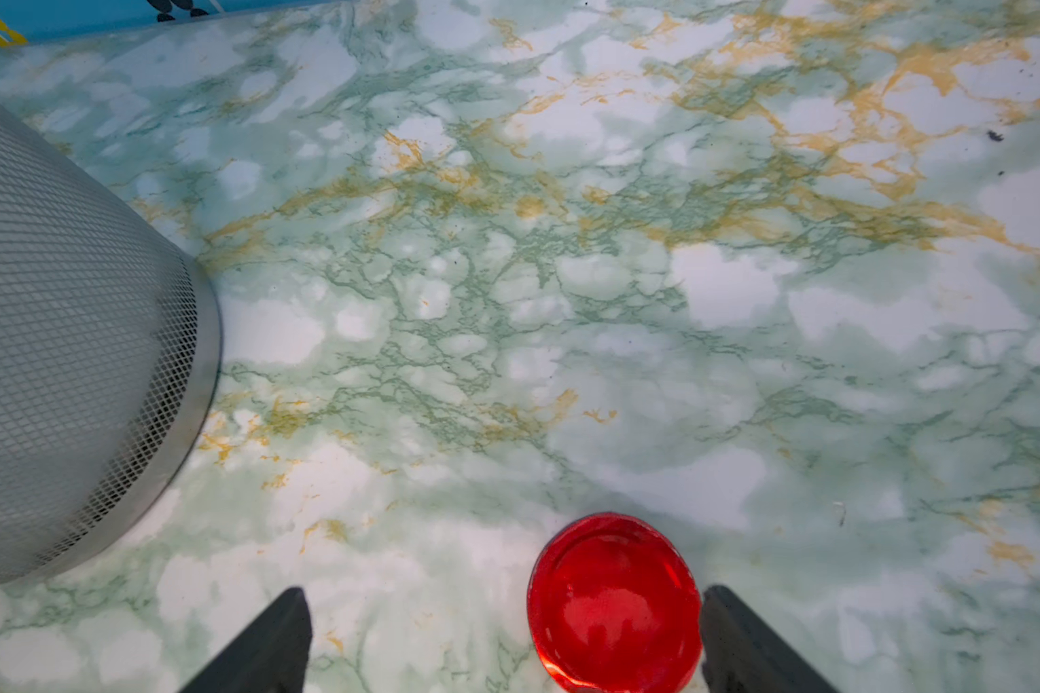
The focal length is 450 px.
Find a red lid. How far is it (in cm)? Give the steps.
Pixel: (611, 592)
Edges: (538, 653), (692, 576)
Size in the image = √((692 - 538)² + (653 - 576)²) = 172 px
True size ≈ 6.0 cm
Distance = focal length · true size / size in the image = 450 · 6.0 / 172 = 15.7 cm
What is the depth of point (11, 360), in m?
0.16
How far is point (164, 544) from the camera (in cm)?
21.7
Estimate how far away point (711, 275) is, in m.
0.22
